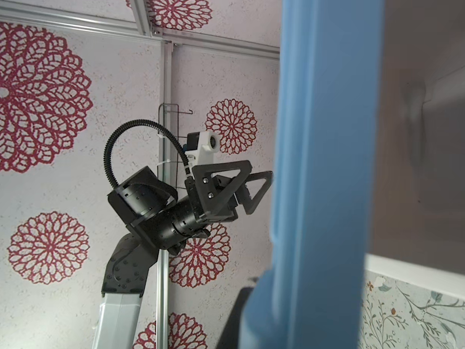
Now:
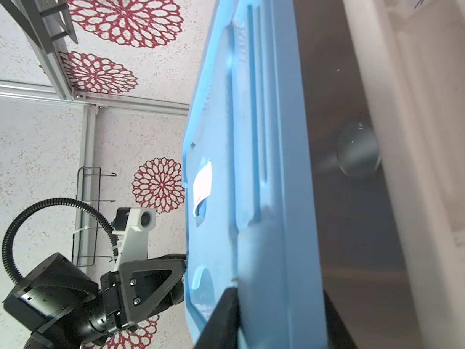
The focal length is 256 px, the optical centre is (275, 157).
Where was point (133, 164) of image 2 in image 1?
[206, 104]
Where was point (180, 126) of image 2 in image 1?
[249, 67]
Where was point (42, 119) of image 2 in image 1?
[125, 55]
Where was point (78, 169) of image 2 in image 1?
[158, 106]
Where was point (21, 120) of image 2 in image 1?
[108, 56]
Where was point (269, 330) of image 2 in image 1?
moved
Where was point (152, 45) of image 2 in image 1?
out of view
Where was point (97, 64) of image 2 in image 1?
out of view
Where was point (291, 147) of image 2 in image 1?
moved
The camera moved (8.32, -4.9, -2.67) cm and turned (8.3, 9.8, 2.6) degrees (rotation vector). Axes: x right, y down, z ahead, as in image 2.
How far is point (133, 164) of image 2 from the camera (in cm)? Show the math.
In image 1: (206, 104)
Lens distortion: small
Corrected for the turn = (206, 104) rotated by (-8.3, -9.8, -2.6) degrees = (156, 144)
Disparity in x = 156 − 133 = 23 px
Pixels from centre = 156 − 275 = -119 px
Depth = (focal length × move right − pixels from centre × move ahead) / disparity = (256 × 8.32 − (-119) × (-2.67)) / 23 = (2129.92 − 317.73) / 23 = 1812.19 / 23 = 78.8 cm
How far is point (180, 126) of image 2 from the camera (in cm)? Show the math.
In image 1: (249, 67)
Lens distortion: small, but non-square pixels can throw off triangulation
Depth ≈ 89.1 cm
